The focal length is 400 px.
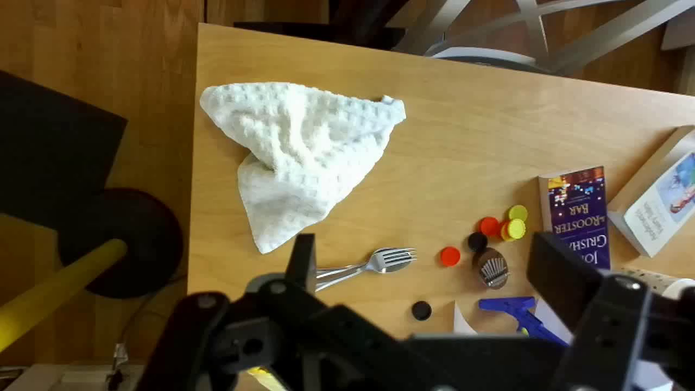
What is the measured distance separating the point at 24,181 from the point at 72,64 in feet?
1.280

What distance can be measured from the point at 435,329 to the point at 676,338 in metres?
0.572

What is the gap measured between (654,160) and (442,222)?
382 millimetres

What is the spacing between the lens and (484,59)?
781 millimetres

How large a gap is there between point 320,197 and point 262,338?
409 millimetres

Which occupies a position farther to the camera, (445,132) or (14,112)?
(14,112)

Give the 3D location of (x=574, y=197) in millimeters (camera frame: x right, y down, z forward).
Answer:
(363, 0, 642)

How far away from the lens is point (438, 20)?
0.642 m

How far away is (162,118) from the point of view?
1263mm

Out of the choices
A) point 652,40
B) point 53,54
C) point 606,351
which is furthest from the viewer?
point 652,40

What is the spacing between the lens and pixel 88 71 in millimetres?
1210

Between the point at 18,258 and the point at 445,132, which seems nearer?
the point at 445,132

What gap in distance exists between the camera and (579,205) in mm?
645

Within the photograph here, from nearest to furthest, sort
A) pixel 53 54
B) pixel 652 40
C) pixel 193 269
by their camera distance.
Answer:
pixel 193 269 < pixel 53 54 < pixel 652 40

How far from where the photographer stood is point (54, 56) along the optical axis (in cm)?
118.9

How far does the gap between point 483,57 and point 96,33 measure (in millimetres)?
1124

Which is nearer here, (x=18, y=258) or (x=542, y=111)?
(x=542, y=111)

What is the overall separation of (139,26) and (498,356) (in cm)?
142.2

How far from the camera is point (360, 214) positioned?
0.606 meters

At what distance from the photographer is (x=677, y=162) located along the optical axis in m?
0.658

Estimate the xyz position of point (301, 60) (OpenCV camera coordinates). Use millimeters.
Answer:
(-66, -189, 549)

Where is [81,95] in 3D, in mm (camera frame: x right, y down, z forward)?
(-817, -313, 1218)

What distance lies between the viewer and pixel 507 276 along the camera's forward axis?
666 mm
